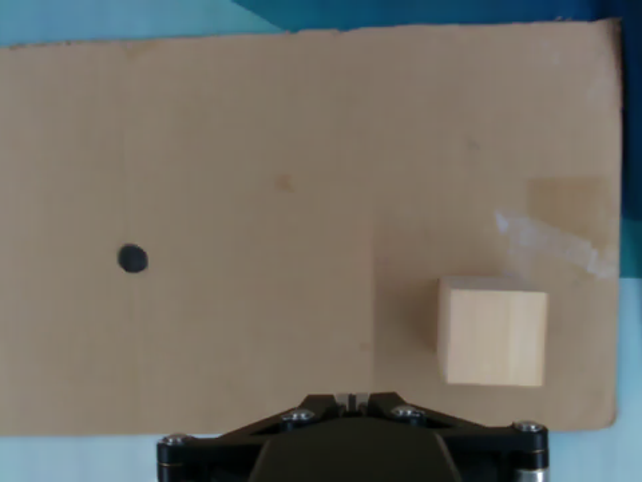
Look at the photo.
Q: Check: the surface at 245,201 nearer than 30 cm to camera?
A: No
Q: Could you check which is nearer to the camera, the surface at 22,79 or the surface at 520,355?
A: The surface at 520,355
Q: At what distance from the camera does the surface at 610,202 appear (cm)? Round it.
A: About 42 cm
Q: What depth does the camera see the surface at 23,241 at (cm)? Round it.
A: About 46 cm
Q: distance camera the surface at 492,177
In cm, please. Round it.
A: About 43 cm
